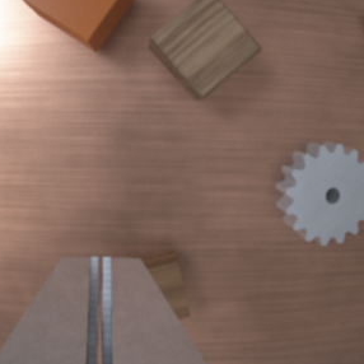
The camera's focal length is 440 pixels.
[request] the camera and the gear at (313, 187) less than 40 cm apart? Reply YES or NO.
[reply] YES
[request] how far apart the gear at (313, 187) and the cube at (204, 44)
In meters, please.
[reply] Estimated: 0.088 m.
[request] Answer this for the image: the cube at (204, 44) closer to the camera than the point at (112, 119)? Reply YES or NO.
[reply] YES
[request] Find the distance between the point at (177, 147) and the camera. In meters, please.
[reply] Estimated at 0.218 m.
